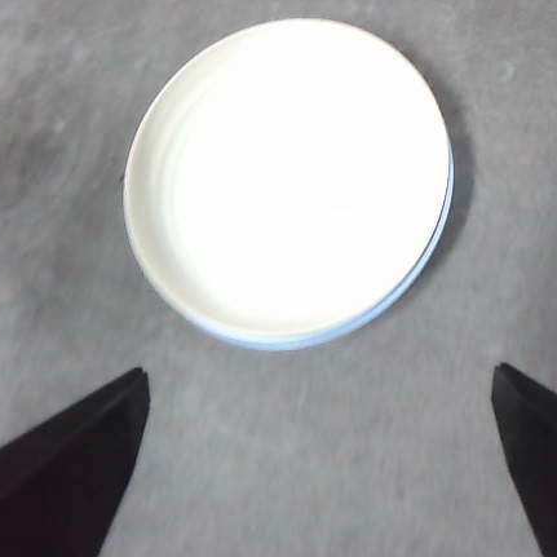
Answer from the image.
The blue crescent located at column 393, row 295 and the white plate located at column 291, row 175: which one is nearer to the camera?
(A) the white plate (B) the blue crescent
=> B
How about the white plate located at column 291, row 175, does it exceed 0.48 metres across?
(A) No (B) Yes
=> A
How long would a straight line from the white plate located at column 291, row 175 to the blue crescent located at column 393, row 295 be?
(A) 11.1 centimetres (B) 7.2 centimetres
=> A
